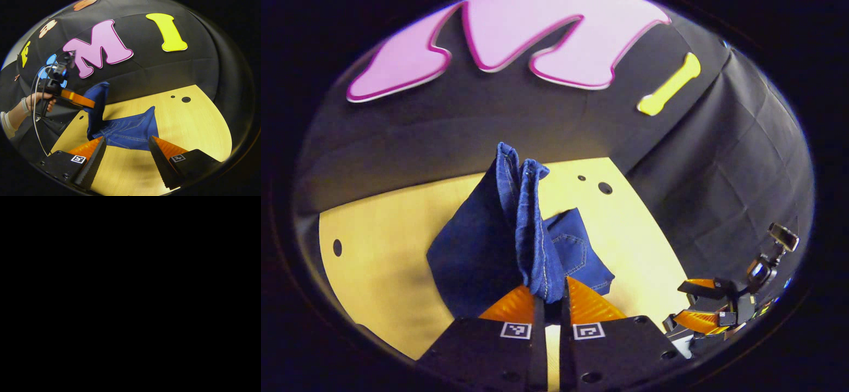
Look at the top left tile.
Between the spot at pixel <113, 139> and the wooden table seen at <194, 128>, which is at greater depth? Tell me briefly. The spot at pixel <113, 139> lies farther out.
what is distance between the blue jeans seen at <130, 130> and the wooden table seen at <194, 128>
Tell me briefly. The distance is about 27.7 cm.
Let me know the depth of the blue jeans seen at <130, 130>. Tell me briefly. Roughly 35.5 cm from the viewpoint.
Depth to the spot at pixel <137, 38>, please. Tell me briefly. It's roughly 33.9 cm from the lens.
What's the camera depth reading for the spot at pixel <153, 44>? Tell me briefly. Looks like 35.1 cm.
